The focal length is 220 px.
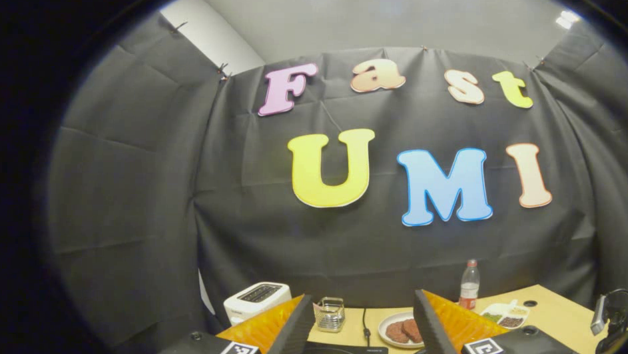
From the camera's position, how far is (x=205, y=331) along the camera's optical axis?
64.1 centimetres

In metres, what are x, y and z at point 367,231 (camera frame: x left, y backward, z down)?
(-0.194, -0.742, 0.229)

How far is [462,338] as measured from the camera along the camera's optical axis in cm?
5.0

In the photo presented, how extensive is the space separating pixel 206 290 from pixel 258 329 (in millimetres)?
1086

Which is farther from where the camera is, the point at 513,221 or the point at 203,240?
the point at 203,240

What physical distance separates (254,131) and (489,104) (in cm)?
115.0

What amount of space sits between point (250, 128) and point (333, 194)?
56.3cm

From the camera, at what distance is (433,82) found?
81.2cm

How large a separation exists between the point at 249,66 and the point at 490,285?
9.448 ft

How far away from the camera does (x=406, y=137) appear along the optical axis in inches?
30.96

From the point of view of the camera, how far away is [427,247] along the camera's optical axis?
2.166 feet

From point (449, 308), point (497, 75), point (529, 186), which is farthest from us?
point (497, 75)

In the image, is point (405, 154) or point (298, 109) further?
point (298, 109)

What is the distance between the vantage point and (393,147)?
2.594 ft

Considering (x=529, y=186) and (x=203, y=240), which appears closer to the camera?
(x=529, y=186)

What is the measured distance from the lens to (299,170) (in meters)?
0.86

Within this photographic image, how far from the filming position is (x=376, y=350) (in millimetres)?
326

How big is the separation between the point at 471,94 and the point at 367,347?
1216 millimetres

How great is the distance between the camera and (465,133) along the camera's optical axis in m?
0.72

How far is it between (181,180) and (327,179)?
2.292ft

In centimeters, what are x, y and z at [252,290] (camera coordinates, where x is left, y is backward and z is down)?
(21.6, -56.9, 39.1)

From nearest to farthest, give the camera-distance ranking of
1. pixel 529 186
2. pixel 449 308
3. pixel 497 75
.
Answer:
1. pixel 449 308
2. pixel 529 186
3. pixel 497 75

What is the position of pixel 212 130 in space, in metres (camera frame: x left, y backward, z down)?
(0.565, -1.054, -0.300)
